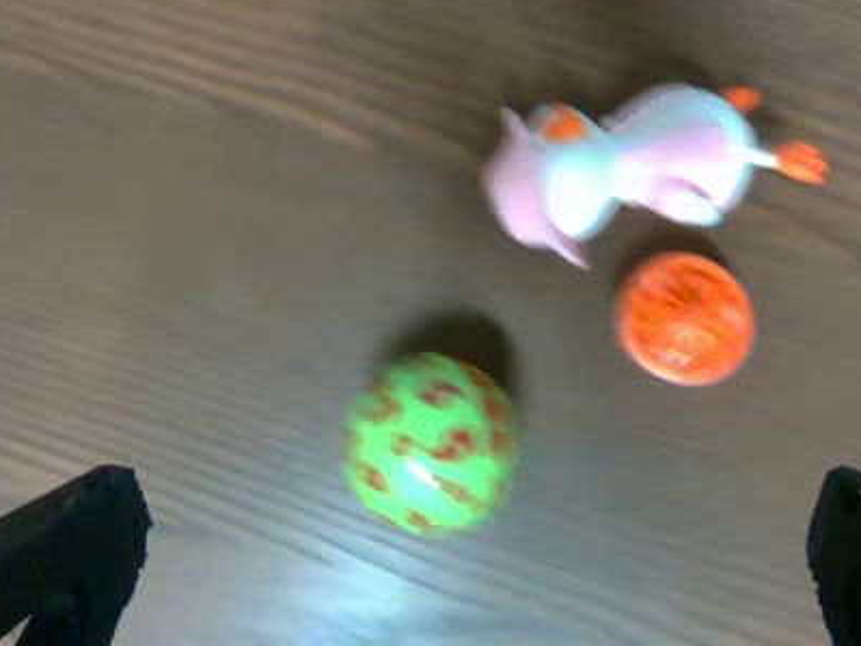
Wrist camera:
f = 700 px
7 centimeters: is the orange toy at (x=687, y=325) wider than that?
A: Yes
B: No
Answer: B: No
